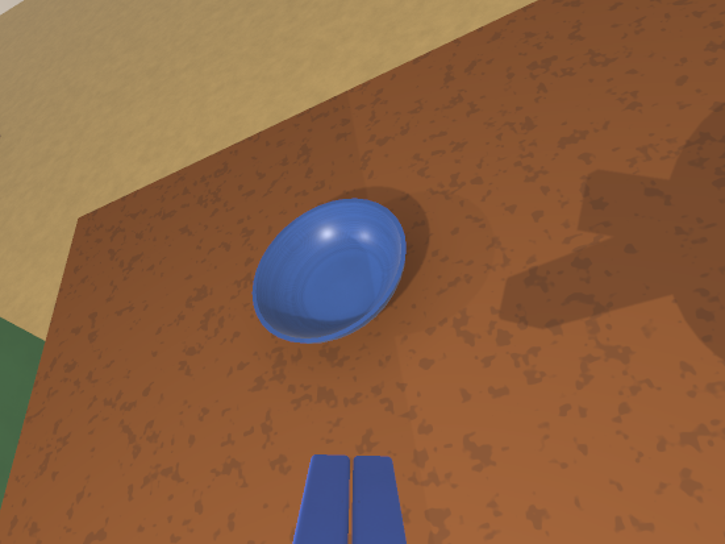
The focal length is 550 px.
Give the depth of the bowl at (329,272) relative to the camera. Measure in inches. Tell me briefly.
Around 15.1 inches.
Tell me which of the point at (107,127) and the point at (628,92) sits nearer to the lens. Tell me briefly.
The point at (628,92), I think.
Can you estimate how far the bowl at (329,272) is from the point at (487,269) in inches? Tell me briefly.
Around 4.3 inches, point to point.
